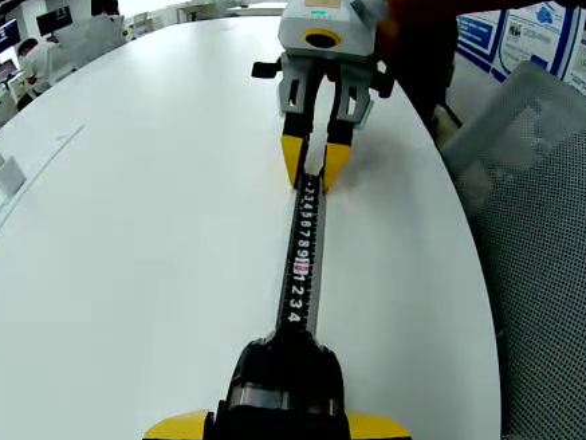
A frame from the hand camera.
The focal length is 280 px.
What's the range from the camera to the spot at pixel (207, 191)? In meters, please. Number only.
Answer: 0.264
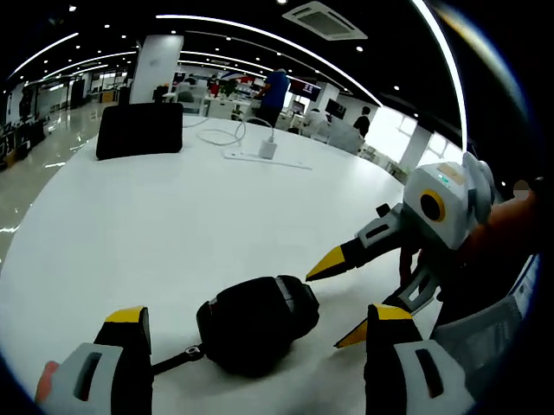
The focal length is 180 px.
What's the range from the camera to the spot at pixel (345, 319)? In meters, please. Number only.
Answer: 0.187
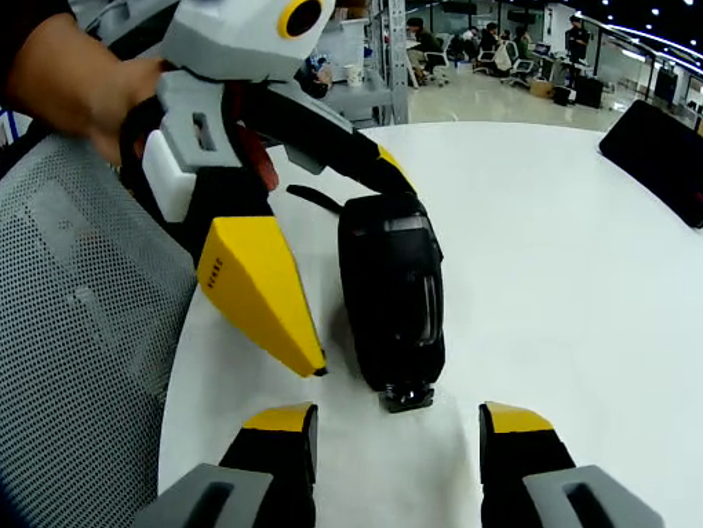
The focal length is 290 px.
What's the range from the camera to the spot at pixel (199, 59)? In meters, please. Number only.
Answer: 0.088
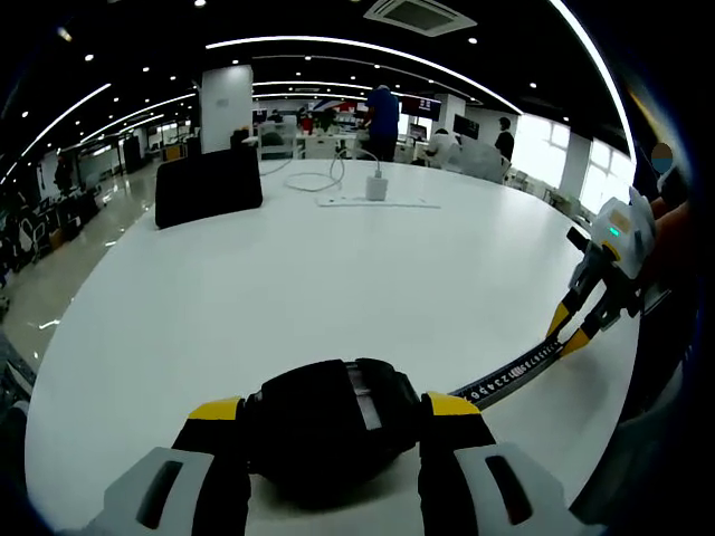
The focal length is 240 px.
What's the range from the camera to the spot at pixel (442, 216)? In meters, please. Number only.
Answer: 0.473
